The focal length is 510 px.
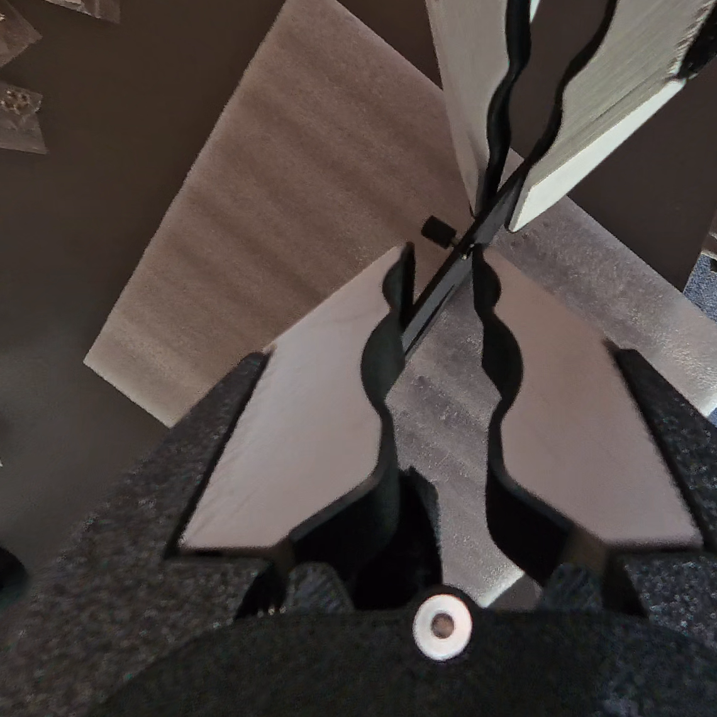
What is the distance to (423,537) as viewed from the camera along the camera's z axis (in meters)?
0.09

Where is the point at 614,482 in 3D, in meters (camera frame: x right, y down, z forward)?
(0.036, 0.017, 0.068)

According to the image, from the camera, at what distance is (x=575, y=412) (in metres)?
0.08

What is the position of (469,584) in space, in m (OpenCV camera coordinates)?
(0.080, 0.150, 0.352)

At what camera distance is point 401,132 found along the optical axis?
0.25m

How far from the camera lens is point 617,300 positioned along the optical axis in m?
0.25

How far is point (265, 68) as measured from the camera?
26.3cm

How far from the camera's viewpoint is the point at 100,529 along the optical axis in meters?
0.07

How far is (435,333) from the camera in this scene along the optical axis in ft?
0.95

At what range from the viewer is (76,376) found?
15.48 inches

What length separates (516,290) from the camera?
0.11 metres

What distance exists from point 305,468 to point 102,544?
25 mm

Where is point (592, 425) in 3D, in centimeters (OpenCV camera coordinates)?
(3.7, 1.0, 7.6)
